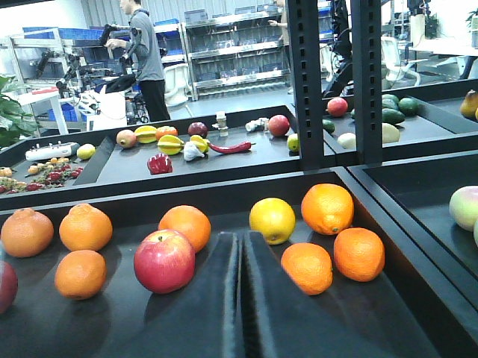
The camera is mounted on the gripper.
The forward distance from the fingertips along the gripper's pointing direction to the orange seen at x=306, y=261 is 0.335 m.
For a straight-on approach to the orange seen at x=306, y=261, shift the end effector 0.091 m to the right and 0.238 m down.
